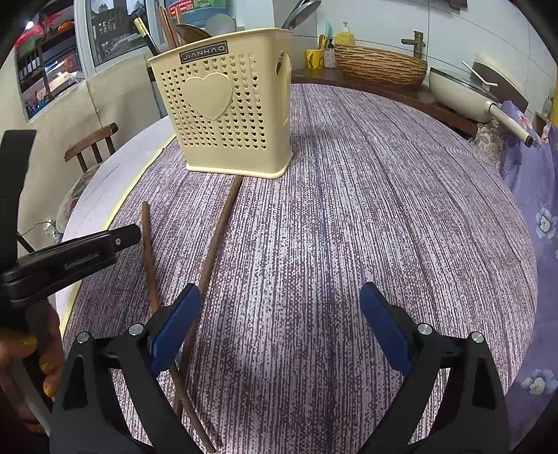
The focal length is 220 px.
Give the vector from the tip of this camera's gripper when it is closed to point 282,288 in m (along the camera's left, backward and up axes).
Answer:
(-0.001, -0.016, -0.007)

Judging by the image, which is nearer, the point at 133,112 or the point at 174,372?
the point at 174,372

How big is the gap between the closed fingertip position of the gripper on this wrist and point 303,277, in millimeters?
26

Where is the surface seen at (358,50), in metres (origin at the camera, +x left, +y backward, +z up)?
(-0.260, -0.496, 0.577)

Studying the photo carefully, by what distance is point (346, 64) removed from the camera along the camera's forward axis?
0.58m

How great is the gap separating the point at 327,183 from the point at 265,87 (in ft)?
0.37

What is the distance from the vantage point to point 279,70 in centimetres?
14.8

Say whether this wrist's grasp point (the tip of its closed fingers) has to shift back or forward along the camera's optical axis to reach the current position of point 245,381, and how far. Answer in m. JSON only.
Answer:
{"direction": "back", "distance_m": 0.026}

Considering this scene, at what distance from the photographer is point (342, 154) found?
0.25 m

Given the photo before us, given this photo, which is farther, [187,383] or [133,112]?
[133,112]

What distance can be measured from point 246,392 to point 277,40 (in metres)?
0.25

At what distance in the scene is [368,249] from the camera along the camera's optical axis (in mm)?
161

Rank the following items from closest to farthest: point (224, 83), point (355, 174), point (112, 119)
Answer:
point (224, 83), point (355, 174), point (112, 119)

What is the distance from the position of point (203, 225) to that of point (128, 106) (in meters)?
0.93

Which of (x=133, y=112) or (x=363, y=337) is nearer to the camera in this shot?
(x=363, y=337)

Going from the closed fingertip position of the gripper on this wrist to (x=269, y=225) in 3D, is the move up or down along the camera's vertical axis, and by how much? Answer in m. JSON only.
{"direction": "up", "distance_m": 0.036}

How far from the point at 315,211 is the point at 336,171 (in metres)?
0.07

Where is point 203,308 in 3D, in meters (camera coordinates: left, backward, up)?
(0.053, -0.137, -0.059)

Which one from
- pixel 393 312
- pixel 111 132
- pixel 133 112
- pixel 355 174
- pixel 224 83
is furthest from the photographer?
pixel 133 112

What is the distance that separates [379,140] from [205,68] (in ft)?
0.84

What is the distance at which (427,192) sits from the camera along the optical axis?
0.20m

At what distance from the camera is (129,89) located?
2.042 feet

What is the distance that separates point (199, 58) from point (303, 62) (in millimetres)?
955

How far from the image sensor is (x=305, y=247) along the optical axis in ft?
0.55

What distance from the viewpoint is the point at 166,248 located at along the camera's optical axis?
17.3 centimetres

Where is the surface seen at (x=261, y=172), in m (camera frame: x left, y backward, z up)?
(0.020, -0.228, 0.057)

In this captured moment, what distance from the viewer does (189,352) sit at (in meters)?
0.12
